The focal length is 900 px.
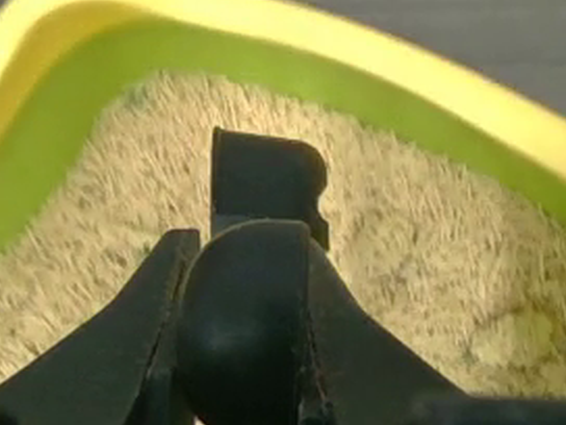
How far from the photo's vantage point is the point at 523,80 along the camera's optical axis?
0.405 meters

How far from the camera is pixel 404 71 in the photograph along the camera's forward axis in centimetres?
25.7

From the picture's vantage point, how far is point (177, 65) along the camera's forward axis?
1.247 ft

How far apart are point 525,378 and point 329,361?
0.892ft

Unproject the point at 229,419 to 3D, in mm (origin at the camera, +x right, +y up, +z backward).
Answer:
(-6, -25, -111)

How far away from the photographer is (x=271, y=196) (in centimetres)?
19.7

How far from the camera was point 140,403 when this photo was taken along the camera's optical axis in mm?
81

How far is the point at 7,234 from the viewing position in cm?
37.5

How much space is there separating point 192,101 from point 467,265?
0.133m

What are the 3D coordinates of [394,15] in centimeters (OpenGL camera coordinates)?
(5.3, 9.3, -42.2)

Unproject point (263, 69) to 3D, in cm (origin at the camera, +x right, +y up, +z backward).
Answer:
(-0.8, 5.9, -36.6)

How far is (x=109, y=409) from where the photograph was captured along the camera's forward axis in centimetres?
7.7

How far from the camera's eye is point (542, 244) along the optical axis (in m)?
0.350

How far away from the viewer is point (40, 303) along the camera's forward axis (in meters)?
0.375

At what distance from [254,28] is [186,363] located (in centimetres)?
17.5

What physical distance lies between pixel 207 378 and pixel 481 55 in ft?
1.085

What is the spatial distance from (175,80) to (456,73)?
16.2 cm

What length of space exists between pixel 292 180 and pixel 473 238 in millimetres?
173
